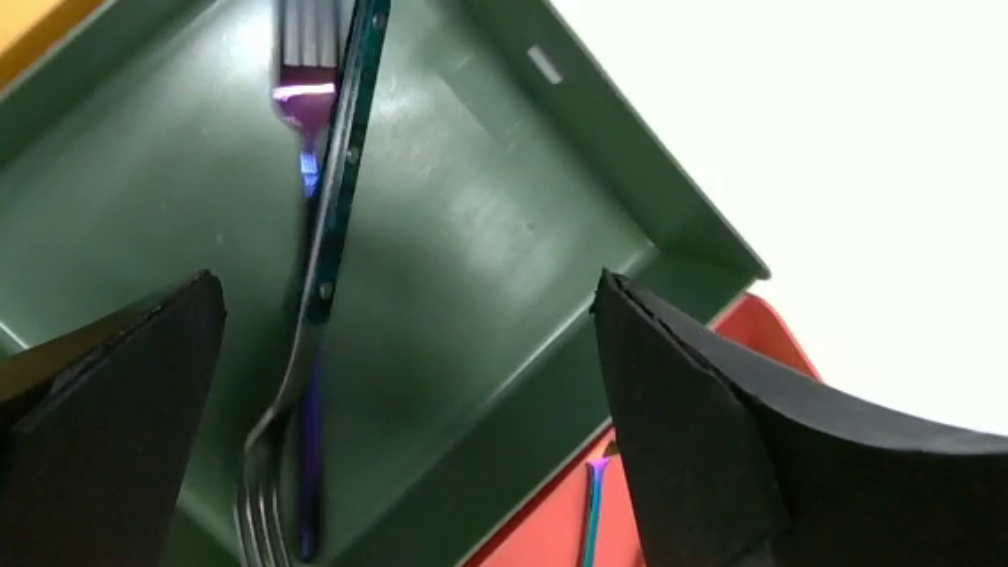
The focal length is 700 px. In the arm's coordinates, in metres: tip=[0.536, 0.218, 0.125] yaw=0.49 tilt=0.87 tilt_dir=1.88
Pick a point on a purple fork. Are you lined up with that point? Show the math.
Purple fork: pixel (307, 457)
Spot straight below the gripper: (358, 244)
Error right in the picture: about -0.018 m
Error up in the picture: about -0.076 m
Picture right, in the arm's axes = (cos(yaw), sin(yaw)) = (cos(0.49), sin(0.49)) = (0.882, 0.471)
Picture up, in the arm's axes = (-sin(yaw), cos(yaw)) = (-0.471, 0.882)
Move = error right * picture right + error up * picture up = -0.018 * (0.882, 0.471) + (-0.076) * (-0.471, 0.882) = (0.020, -0.076) m
Target = tip + move = (0.536, 0.218) + (0.020, -0.076) = (0.556, 0.142) m
Distance to move = sqrt(0.020^2 + (-0.076)^2) = 0.079 m
Lined up (within 0.02 m)? 0.079 >= 0.02, so no
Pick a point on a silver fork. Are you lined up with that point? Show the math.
Silver fork: pixel (334, 216)
Spot straight below the gripper: (358, 244)
Error right in the picture: about -0.009 m
Error up in the picture: about 0.011 m
Picture right, in the arm's axes = (cos(yaw), sin(yaw)) = (cos(0.49), sin(0.49)) = (0.882, 0.471)
Picture up, in the arm's axes = (-sin(yaw), cos(yaw)) = (-0.471, 0.882)
Move = error right * picture right + error up * picture up = -0.009 * (0.882, 0.471) + 0.011 * (-0.471, 0.882) = (-0.013, 0.005) m
Target = tip + move = (0.536, 0.218) + (-0.013, 0.005) = (0.523, 0.223) m
Distance to move = sqrt((-0.013)^2 + 0.005^2) = 0.014 m
Lined up (within 0.02 m)? 0.014 < 0.02, so yes
